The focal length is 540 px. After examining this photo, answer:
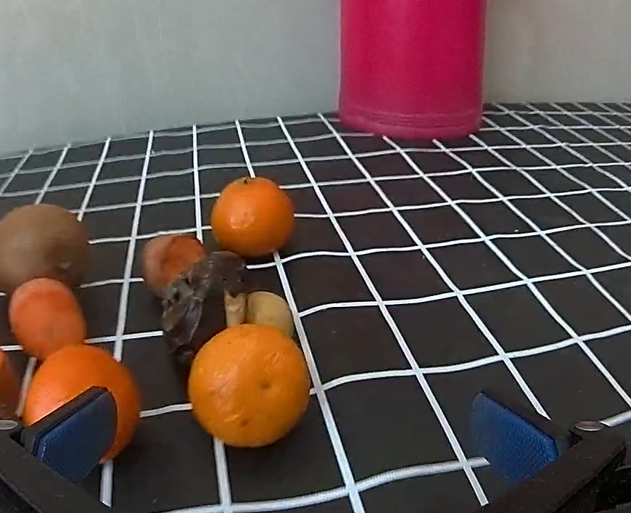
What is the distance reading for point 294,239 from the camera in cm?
29.4

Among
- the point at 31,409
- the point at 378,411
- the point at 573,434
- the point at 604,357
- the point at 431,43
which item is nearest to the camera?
the point at 573,434

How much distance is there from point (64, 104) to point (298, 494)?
450 mm

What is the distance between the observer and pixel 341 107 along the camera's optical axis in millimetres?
477

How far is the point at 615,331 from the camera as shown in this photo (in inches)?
8.66

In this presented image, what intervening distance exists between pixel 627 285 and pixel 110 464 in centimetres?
25.4

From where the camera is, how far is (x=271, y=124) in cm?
47.6

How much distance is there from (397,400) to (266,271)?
104mm

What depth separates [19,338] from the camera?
196 millimetres

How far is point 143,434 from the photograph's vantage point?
0.176 metres

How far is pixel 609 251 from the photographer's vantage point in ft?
0.918

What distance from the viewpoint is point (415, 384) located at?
0.196 meters

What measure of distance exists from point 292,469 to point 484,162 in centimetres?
30.4

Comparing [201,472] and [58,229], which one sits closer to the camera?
[201,472]

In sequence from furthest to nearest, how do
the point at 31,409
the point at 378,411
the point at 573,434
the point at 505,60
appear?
the point at 505,60 → the point at 378,411 → the point at 31,409 → the point at 573,434

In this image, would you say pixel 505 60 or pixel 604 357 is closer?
pixel 604 357

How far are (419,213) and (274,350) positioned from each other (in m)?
0.181

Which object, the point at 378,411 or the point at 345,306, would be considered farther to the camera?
the point at 345,306

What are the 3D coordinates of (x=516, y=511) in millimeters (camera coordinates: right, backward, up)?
(29, -68, -36)

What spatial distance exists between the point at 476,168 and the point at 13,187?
35.3cm

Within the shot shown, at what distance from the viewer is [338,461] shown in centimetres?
16.6

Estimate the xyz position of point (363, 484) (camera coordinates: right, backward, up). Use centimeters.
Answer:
(1.5, -15.7, -7.0)

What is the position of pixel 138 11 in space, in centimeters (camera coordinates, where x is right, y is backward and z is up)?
(-16.2, -44.6, 22.7)
